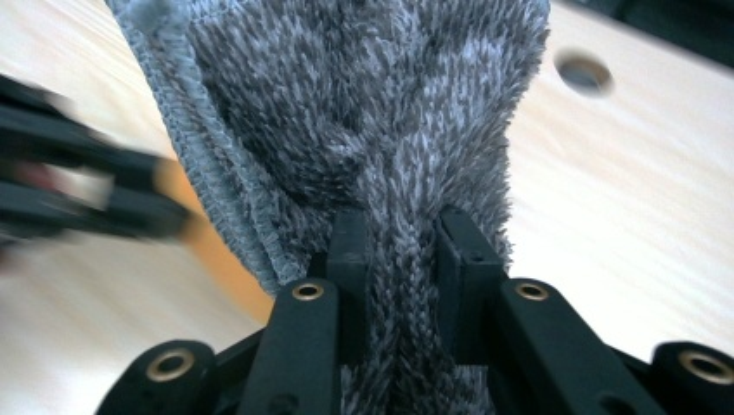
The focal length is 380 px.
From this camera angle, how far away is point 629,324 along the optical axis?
22.8cm

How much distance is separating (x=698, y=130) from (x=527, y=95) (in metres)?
0.142

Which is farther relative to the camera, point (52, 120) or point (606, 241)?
point (606, 241)

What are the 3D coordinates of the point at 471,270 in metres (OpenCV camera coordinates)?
(0.021, 0.012, 0.074)

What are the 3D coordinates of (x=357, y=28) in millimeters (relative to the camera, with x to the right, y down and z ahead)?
(-2, -43, 91)

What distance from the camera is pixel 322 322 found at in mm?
62

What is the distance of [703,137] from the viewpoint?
305 mm

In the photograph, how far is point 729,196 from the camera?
27.8 centimetres

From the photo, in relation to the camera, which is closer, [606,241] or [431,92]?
[431,92]

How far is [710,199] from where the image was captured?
0.275 metres

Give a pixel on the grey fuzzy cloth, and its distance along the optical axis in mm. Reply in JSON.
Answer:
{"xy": [364, 104], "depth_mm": 93}

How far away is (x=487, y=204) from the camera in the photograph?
0.375 ft

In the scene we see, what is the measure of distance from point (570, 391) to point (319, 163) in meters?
0.069

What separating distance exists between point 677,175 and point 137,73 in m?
0.431

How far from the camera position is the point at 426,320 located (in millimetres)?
90

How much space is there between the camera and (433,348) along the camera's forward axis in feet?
0.296

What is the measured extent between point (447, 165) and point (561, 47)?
33.7 centimetres

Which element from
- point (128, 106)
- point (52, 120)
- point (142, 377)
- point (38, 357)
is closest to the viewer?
point (142, 377)
